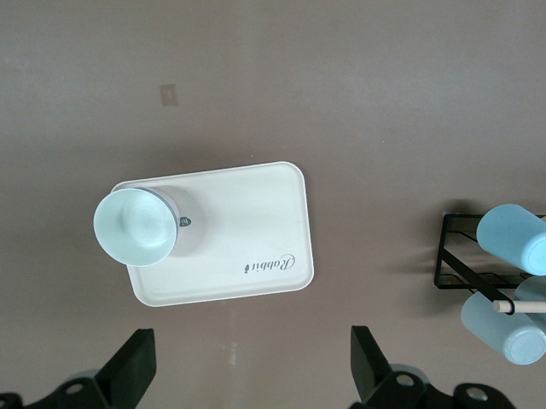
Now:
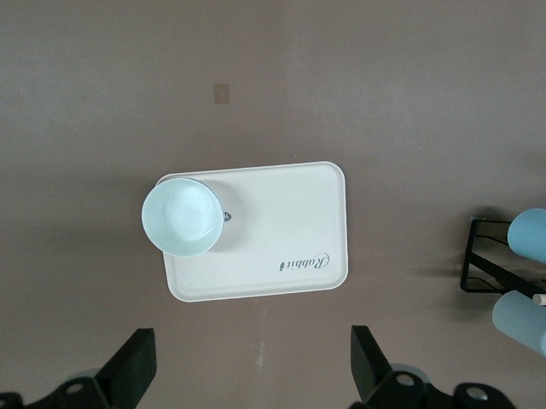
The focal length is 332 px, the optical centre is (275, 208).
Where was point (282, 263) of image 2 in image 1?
[247, 266]
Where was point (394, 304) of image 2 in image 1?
[365, 302]
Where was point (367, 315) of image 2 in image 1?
[337, 314]
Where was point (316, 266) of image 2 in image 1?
[282, 267]
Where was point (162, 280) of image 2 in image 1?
[127, 285]
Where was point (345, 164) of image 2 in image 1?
[305, 162]
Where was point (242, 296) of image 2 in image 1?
[209, 299]
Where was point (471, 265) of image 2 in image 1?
[443, 262]
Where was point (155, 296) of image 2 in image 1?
[123, 302]
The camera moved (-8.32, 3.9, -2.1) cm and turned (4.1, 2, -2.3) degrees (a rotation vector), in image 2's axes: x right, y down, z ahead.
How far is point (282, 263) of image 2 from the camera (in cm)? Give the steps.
Same point in image 1: (247, 266)
Lens distortion: small
Corrected for the turn = (247, 266) rotated by (-4.1, -2, 2.3) degrees = (232, 290)
Parallax in x = 232 - 282 = -50 px
Pixels from centre = 232 - 275 = -43 px
Depth = (focal length * move right - pixels from centre * move ahead) / parallax = (332 * (-8.32) - (-43) * (-2.1)) / (-50) = (-2762.24 - 90.3) / (-50) = -2852.54 / (-50) = 57.1 cm
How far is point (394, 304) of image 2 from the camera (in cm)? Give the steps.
Same point in image 1: (365, 302)
Lens distortion: small
Corrected for the turn = (365, 302) rotated by (-4.1, -2, 2.3) degrees = (350, 331)
Parallax in x = 350 - 394 = -44 px
Pixels from centre = 350 - 275 = 75 px
Depth = (focal length * move right - pixels from centre * move ahead) / parallax = (332 * (-8.32) - 75 * (-2.1)) / (-44) = (-2762.24 - (-157.5)) / (-44) = -2604.74 / (-44) = 59.2 cm
